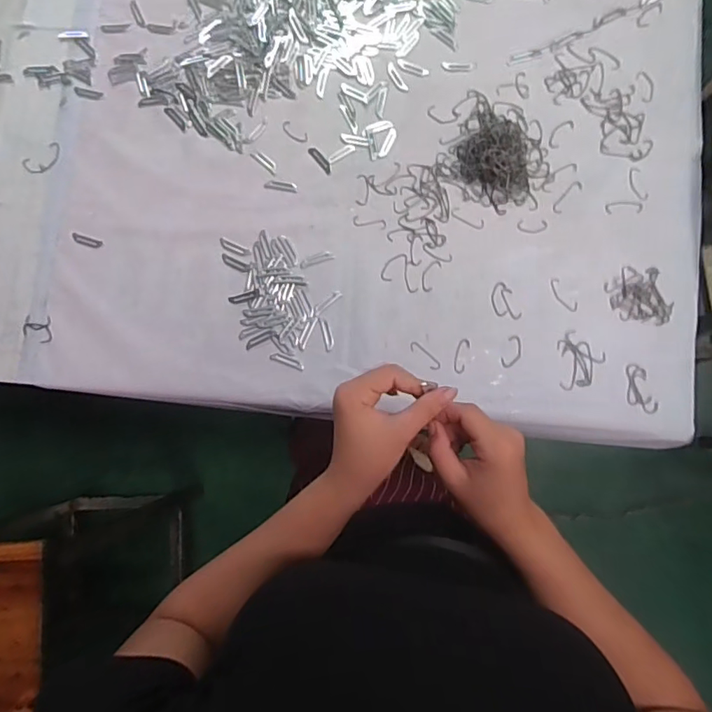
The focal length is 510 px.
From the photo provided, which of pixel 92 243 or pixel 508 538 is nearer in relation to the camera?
pixel 508 538

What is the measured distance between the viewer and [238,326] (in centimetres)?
59.8

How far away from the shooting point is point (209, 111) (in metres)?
0.630

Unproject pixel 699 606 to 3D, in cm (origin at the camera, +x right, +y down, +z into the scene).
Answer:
(98.6, 72.1, 148.6)

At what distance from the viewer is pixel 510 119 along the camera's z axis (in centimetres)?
61.5

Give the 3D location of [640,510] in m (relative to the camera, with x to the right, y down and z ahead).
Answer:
(0.818, 0.445, 1.481)

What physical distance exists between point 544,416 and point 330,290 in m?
0.280

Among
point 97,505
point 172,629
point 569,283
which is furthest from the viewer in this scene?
point 97,505

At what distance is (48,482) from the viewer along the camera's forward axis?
4.406 feet

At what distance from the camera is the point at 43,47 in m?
0.656

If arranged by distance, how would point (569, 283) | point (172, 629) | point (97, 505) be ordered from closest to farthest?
1. point (172, 629)
2. point (569, 283)
3. point (97, 505)

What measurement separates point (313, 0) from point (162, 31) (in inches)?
7.85

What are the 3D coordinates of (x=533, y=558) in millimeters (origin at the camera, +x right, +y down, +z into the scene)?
(132, 151, 383)

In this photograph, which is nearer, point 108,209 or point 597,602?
point 597,602

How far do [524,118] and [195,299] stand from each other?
449 mm

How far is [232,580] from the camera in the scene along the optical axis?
0.385m

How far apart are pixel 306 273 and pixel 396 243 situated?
0.112m

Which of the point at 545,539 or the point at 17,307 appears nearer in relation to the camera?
the point at 545,539

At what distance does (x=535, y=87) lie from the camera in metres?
0.620

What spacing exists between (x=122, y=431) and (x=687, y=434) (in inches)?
53.25

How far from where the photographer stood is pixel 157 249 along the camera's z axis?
24.13 inches

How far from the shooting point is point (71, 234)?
24.35 inches

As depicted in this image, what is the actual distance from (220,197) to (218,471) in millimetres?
957
